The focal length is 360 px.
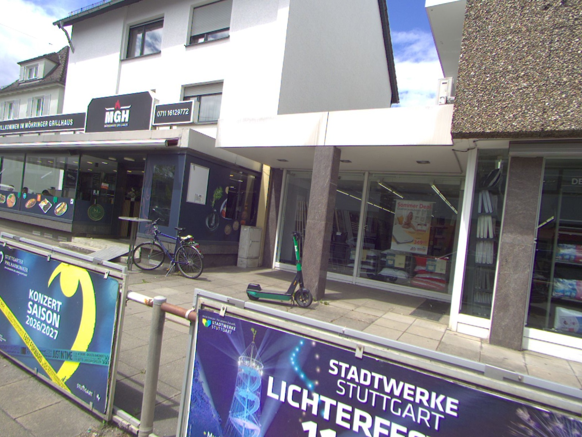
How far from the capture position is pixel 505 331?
5.30 meters

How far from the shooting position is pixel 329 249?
7001 millimetres

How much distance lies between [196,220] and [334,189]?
11.4ft

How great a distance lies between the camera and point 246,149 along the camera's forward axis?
8.10 m

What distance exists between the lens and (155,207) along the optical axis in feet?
27.8

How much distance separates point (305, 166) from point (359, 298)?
3.68 meters

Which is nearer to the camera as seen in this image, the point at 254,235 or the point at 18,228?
the point at 254,235

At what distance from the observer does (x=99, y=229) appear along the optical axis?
35.2 ft

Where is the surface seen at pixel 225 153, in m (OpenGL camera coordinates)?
(-1.67, 1.58, -9.12)

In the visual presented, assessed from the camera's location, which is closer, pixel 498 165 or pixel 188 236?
pixel 498 165

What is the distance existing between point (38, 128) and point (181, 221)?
7.25 m

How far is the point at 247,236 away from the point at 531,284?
655 cm

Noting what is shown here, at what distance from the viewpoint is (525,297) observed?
521cm

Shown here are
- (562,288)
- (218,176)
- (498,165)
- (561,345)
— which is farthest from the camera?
(218,176)

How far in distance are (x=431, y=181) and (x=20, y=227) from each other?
12.9 metres

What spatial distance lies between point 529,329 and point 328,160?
13.5 feet

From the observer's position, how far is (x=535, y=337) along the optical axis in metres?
5.31

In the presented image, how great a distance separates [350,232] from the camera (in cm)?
1134

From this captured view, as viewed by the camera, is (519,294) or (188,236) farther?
(188,236)

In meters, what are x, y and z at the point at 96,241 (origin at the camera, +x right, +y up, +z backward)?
(-5.49, -0.62, -9.94)

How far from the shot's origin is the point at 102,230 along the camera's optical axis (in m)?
10.8

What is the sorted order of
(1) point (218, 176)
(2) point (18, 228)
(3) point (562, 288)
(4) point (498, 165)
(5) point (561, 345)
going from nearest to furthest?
(5) point (561, 345)
(3) point (562, 288)
(4) point (498, 165)
(1) point (218, 176)
(2) point (18, 228)

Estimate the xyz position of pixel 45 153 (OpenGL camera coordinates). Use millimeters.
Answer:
(-7751, 1986, -11072)
